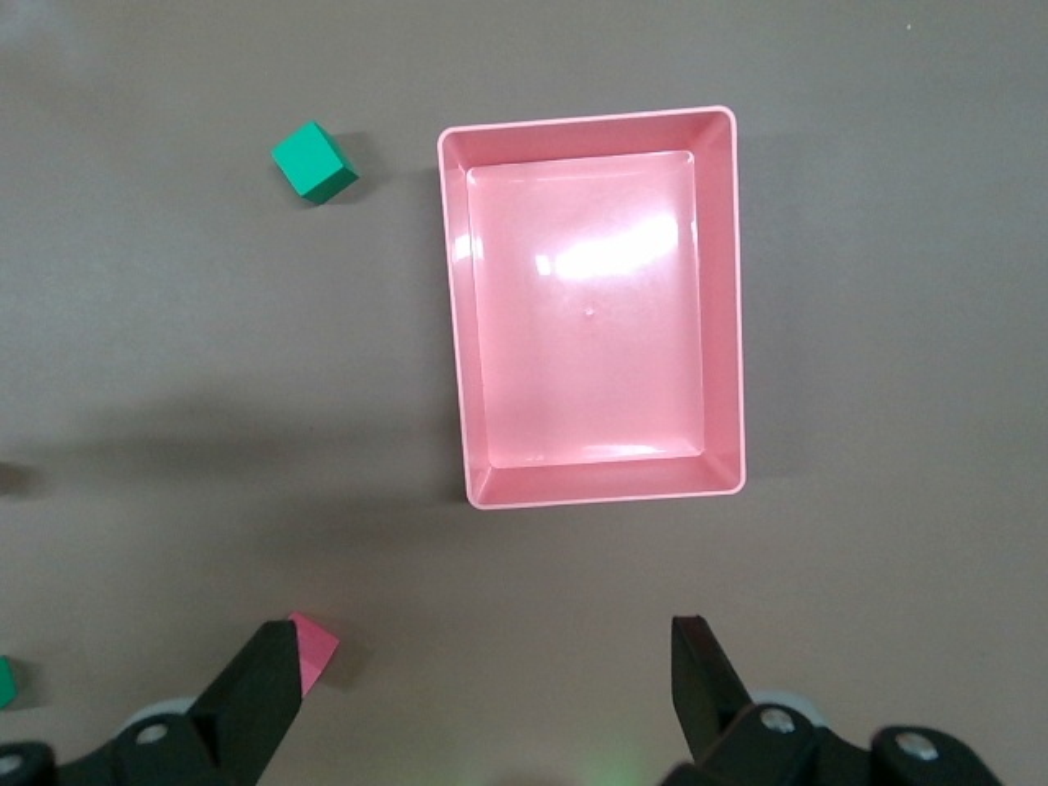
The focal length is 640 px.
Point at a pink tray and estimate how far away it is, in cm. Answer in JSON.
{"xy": [591, 228], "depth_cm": 60.8}
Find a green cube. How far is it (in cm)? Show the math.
Location: (311, 159)
Edges: (290, 182), (338, 146)
Size in the image = sqrt((338 - 290)**2 + (182 - 146)**2) = 60 px
Real size ~ 5.5 cm
Distance = focal length * real size / size in the image = 640 * 5.5 / 60 = 58.7 cm
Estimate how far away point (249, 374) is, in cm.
64.1
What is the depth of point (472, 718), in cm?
68.8
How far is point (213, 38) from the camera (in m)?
0.595
